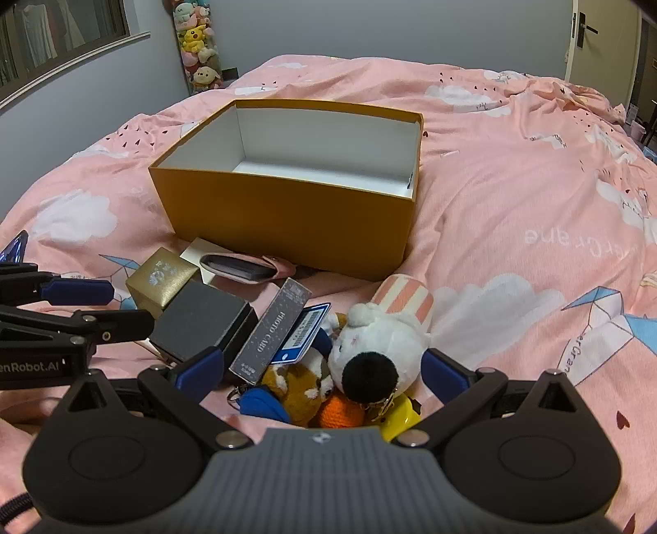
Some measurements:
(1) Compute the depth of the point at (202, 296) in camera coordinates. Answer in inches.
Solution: 10.1 inches, roughly.
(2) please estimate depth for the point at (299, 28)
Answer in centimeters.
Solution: I'd estimate 155.0 centimeters.
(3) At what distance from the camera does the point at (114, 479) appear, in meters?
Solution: Maybe 0.036 meters.
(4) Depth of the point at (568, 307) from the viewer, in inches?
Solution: It's roughly 7.1 inches from the lens.
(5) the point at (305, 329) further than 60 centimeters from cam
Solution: No.
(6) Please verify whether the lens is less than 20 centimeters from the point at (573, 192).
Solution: No.
